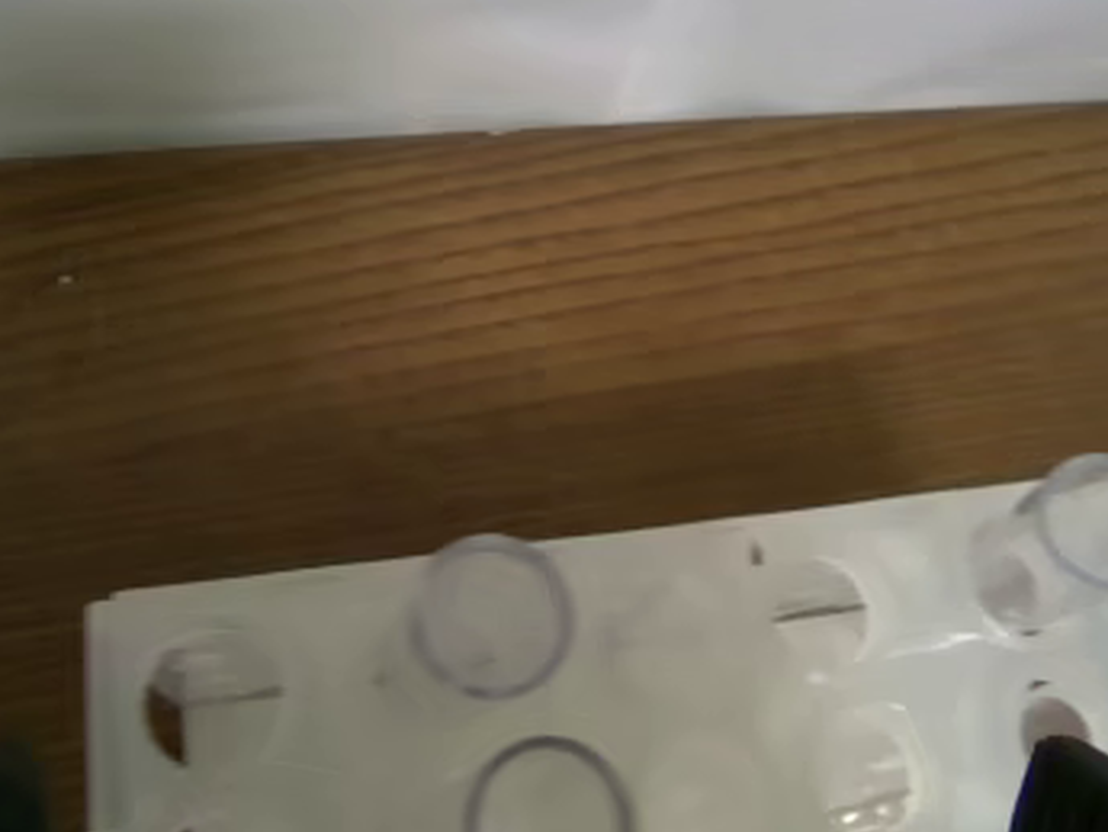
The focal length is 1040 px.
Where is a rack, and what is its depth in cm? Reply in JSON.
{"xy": [714, 711], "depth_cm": 14.6}
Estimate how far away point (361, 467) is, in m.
0.25
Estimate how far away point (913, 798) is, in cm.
14.8
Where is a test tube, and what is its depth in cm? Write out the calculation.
Pixel: (489, 618)
Opposite edges: (447, 709), (529, 545)
Apparent span = √((529 - 447)² + (709 - 545)²) = 183 px
Real span ≈ 2.5 cm
Distance from the camera = focal length · real span / apparent span = 1040 · 2.5 / 183 = 14.2 cm
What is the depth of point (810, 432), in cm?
26.9
